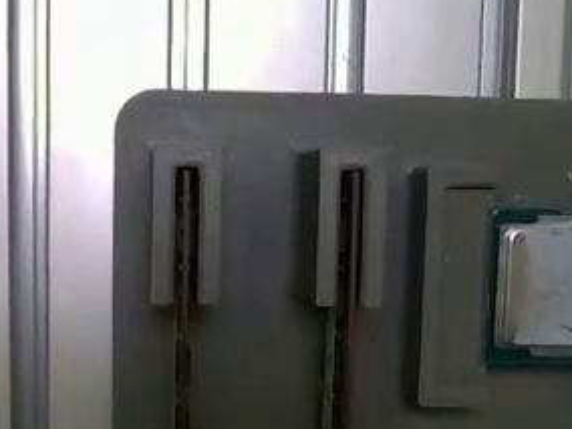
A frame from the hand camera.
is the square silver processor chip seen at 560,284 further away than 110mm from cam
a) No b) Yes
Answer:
b
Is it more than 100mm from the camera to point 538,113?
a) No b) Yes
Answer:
b
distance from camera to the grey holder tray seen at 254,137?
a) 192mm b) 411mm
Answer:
a
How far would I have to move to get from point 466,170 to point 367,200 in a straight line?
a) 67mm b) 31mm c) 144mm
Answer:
b
